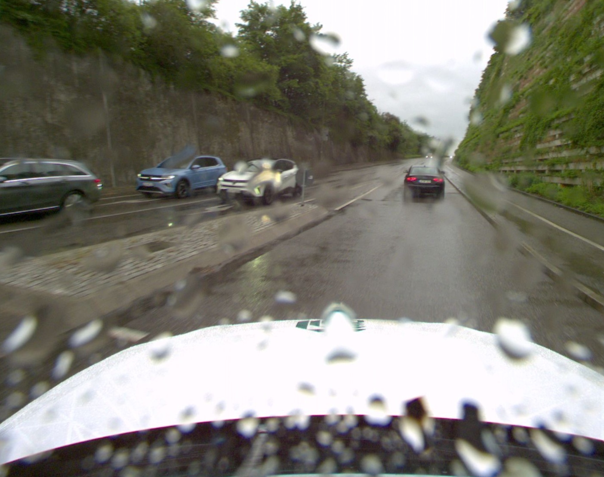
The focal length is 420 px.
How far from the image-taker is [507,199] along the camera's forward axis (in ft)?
50.3

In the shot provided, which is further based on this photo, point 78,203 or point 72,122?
point 72,122

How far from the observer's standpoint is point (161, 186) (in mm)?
14974

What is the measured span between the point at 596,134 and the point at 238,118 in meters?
19.6

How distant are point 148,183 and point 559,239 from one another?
1274cm

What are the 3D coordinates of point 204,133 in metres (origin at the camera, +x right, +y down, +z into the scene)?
(-5.42, -5.78, 22.82)

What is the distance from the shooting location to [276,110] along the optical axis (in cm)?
3177

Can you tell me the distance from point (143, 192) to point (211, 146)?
8678mm

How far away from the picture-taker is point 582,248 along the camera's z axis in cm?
715

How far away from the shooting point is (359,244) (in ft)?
26.0

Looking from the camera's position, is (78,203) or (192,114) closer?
(78,203)

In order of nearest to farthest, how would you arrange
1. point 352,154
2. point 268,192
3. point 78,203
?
point 78,203 → point 268,192 → point 352,154

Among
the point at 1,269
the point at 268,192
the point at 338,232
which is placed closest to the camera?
the point at 1,269

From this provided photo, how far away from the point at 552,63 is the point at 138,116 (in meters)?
24.8

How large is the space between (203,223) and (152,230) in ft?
3.75

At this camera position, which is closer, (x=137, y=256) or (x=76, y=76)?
(x=137, y=256)

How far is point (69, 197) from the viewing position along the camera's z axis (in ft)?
35.9

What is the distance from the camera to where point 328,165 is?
4176 centimetres

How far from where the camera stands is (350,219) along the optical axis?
10.8 metres

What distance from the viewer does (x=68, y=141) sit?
15216 mm

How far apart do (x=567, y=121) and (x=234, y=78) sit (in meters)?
19.6

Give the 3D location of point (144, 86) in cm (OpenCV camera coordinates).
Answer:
(-731, -697, 1884)

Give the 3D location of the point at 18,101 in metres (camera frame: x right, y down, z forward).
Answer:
(-9.24, -4.42, 13.53)
